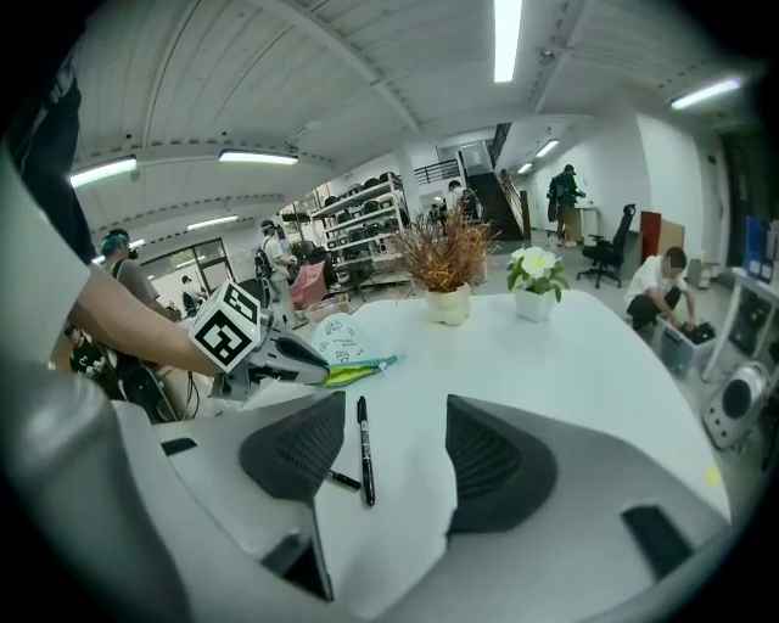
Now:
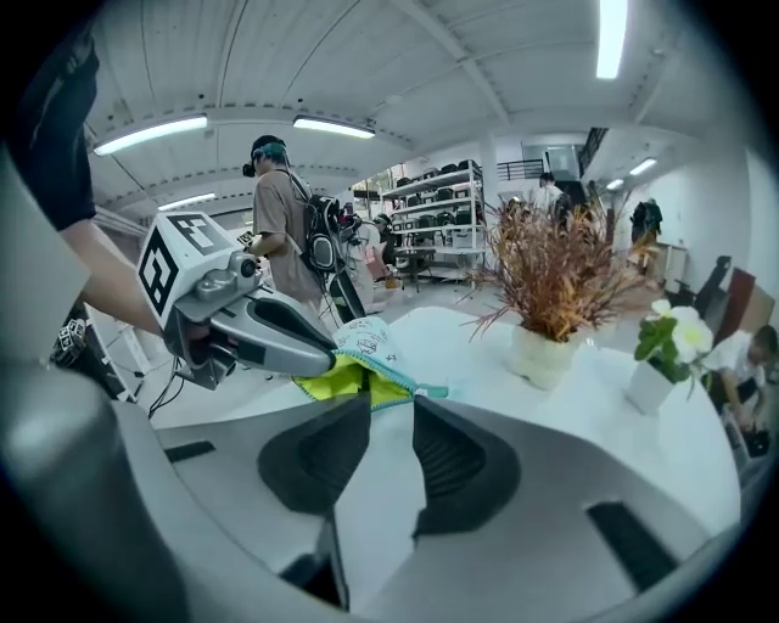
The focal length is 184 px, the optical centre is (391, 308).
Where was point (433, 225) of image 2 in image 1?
[366, 237]
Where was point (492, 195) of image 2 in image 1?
[414, 200]
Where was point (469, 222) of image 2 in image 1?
[397, 228]
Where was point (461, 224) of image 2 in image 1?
[391, 231]
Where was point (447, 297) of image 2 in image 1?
[391, 299]
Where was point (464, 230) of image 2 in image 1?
[394, 236]
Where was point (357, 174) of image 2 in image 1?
[283, 199]
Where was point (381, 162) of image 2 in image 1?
[306, 184]
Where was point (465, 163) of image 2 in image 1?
[385, 176]
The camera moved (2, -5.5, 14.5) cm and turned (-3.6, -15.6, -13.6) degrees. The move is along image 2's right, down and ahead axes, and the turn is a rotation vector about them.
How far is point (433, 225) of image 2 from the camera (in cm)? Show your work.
In image 1: (366, 237)
Lens distortion: small
With the camera's turn undone = (366, 237) rotated by (3.6, 15.6, 13.6) degrees = (436, 224)
Disparity in x = 436 - 433 = 3 px, too small to triangulate
Depth ≈ 313.9 cm
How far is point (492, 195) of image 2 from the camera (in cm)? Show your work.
In image 1: (414, 200)
Lens distortion: too large to triangulate
Depth ≈ 249.2 cm
